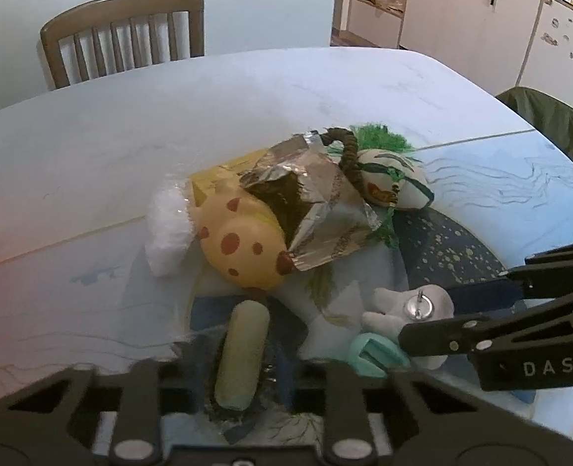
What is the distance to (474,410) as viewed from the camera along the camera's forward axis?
6.9 centimetres

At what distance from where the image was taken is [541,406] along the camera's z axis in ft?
0.606

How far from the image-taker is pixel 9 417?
53 mm

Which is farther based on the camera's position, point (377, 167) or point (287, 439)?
point (377, 167)

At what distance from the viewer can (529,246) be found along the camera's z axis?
284mm

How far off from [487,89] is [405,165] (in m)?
2.099

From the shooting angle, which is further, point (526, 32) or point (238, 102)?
point (526, 32)

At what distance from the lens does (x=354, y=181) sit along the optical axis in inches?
10.33

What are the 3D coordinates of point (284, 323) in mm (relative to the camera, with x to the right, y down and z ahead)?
(-1, 53, 215)

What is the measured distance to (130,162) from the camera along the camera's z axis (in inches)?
12.08

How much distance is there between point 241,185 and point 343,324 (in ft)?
0.348

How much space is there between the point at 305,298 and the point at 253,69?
34.7cm

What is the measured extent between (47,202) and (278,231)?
0.675 ft

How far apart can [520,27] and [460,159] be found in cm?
187.0

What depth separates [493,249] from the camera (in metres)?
0.276

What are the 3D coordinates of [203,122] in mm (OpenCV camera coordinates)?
(-81, -112, 357)

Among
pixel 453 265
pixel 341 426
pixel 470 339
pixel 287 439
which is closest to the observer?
pixel 341 426

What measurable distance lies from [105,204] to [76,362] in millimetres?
135

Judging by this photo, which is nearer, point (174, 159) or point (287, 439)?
point (287, 439)

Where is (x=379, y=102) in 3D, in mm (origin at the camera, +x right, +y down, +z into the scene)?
(115, -159, 423)

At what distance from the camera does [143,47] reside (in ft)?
2.997

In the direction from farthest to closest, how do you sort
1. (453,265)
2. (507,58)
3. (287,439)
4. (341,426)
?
(507,58)
(453,265)
(287,439)
(341,426)

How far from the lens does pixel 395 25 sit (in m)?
2.271
